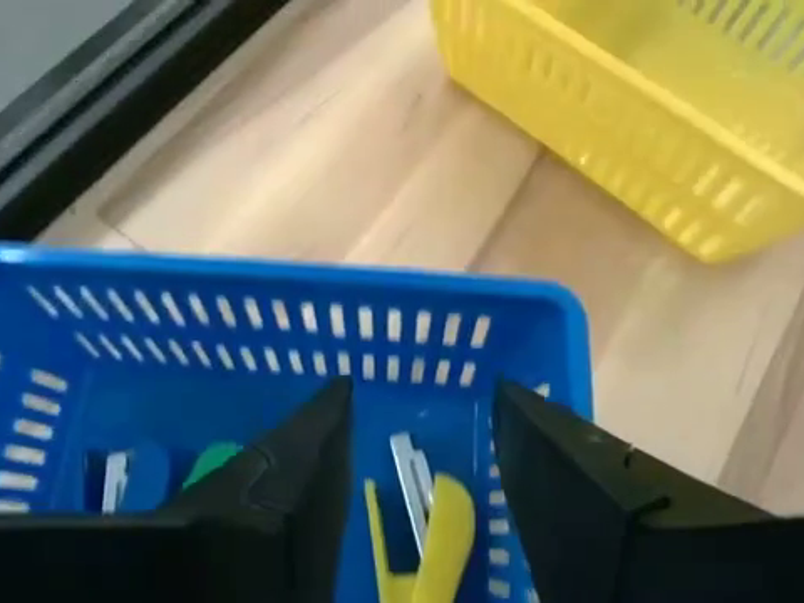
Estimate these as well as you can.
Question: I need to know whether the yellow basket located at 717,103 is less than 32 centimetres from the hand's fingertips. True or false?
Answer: true

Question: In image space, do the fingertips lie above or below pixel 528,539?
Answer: above

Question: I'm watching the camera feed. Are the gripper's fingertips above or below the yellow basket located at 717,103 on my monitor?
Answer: below

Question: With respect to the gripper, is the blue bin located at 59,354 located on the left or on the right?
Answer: left

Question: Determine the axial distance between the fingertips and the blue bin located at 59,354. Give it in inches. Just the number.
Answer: 2.4

